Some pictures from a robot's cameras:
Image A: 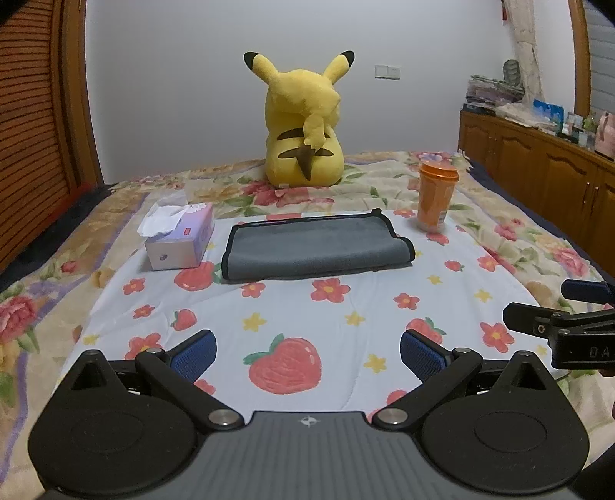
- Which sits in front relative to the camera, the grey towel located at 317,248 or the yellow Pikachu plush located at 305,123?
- The grey towel, I think.
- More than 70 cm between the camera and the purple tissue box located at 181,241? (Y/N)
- N.
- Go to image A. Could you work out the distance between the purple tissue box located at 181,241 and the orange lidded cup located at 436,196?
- About 45.7 cm, straight-line.
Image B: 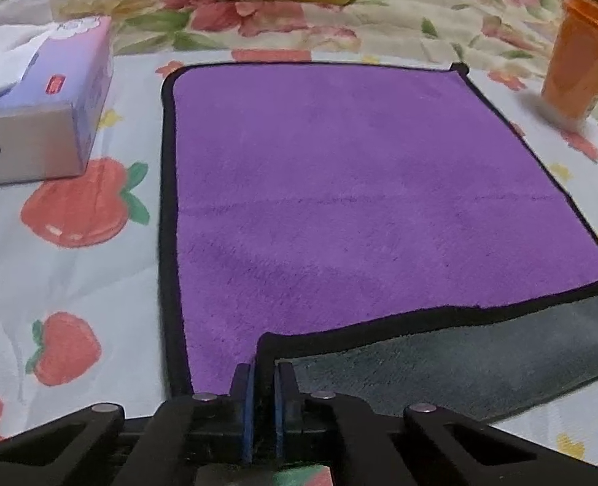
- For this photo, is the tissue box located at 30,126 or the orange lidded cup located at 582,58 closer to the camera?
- The tissue box is in front.
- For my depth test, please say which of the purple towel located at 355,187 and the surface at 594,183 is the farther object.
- The surface at 594,183, I'd say.
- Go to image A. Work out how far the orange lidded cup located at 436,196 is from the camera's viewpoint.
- I'd estimate 49.3 cm.
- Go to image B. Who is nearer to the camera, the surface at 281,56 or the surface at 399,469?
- The surface at 399,469 is the nearer one.
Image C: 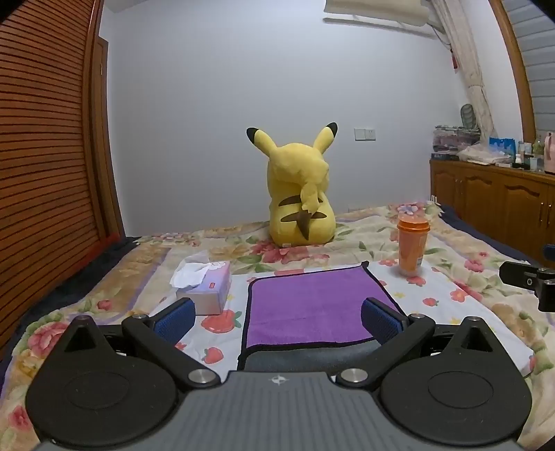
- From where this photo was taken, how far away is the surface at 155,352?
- Maybe 6.7 cm.
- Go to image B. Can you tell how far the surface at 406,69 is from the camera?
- It's about 41.5 cm away.
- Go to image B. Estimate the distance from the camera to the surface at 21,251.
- I'd estimate 21.4 cm.
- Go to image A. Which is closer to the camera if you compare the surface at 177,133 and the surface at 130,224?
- I'd say the surface at 130,224.
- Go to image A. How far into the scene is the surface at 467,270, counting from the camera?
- Estimated at 42.8 cm.
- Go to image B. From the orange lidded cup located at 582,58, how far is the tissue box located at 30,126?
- Roughly 45.7 cm.
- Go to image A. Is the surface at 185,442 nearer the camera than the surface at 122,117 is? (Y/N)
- Y.
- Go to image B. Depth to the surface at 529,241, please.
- Looks like 26.7 cm.
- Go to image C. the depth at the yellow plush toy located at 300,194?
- I'd say 82.0 cm.
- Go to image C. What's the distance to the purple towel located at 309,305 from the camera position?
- Depth: 49.5 cm.
